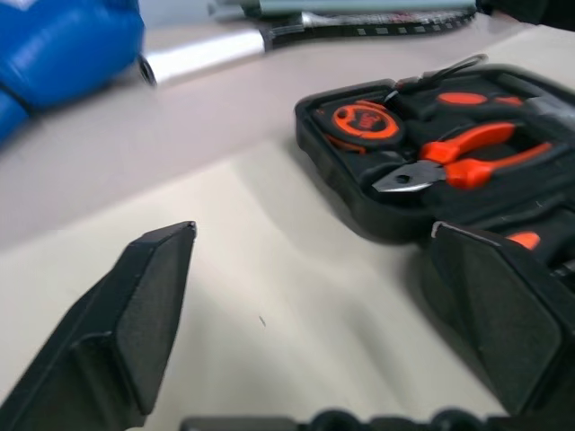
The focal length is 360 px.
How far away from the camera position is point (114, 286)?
65mm

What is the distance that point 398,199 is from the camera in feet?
0.624

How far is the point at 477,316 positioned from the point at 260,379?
98 millimetres

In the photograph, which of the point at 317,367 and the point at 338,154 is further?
the point at 338,154

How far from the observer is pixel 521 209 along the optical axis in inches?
7.01

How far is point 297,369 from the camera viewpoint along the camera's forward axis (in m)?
0.151

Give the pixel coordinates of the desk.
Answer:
(181,171)

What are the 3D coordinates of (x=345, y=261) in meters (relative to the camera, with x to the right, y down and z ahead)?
(0.032, 0.025, 0.196)

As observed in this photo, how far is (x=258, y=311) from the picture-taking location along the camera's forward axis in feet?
0.572

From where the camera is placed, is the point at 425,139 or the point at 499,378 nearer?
the point at 499,378

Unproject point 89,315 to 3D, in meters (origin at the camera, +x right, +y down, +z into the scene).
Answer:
(-0.034, 0.017, 0.060)

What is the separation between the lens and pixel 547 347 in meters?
0.063

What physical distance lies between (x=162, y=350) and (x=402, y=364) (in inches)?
4.31

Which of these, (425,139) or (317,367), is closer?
(317,367)

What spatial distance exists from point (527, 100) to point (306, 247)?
196mm

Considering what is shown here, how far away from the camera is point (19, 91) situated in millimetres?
270

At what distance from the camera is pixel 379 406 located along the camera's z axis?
0.449ft

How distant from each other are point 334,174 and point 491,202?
8.6 cm
